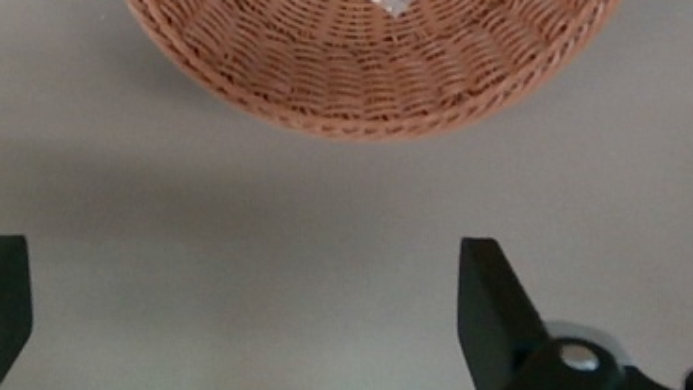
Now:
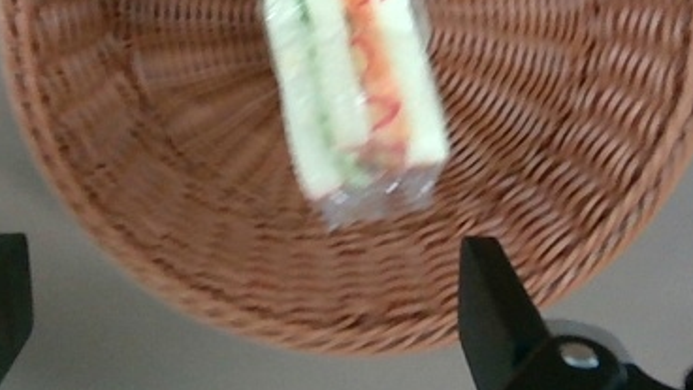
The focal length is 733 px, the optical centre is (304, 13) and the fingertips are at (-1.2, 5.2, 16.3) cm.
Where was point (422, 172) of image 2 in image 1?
out of view
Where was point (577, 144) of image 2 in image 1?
out of view
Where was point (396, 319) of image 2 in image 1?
[485, 86]
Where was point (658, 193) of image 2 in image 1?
out of view
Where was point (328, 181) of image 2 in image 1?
out of view
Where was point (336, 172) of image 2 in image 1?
out of view
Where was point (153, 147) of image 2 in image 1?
[259, 32]
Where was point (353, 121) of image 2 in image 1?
out of view
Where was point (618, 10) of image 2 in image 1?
out of view
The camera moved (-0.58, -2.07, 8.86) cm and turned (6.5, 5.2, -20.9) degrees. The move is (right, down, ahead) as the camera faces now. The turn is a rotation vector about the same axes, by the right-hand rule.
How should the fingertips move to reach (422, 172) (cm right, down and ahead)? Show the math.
In image 1: out of view, so can't triangulate
Depth by eye ≈ 22.6 cm
Right of the camera = (x - centre x) × depth / focal length = (422 - 304) × 22.6 / 733 = 3.6 cm
Down from the camera = (y - centre y) × depth / focal length = (172 - 13) × 22.6 / 733 = 4.9 cm
From the fingertips = (right, down, depth) - fingertips = (3.6, 4.9, 22.6) - (-1.2, 5.2, 16.3) = (4.8, -0.3, 6.3) cm
Would the fingertips close on that exact spot? no
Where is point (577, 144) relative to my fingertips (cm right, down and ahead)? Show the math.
In image 1: out of view, so can't triangulate
Depth by eye ≈ 33.0 cm
Right of the camera = (x - centre x) × depth / focal length = (577 - 304) × 33.0 / 733 = 12.3 cm
Down from the camera = (y - centre y) × depth / focal length = (144 - 13) × 33.0 / 733 = 5.9 cm
From the fingertips = (right, down, depth) - fingertips = (12.3, 5.9, 33.0) - (-1.2, 5.2, 16.3) = (13.5, 0.7, 16.7) cm
Would the fingertips close on that exact spot? no
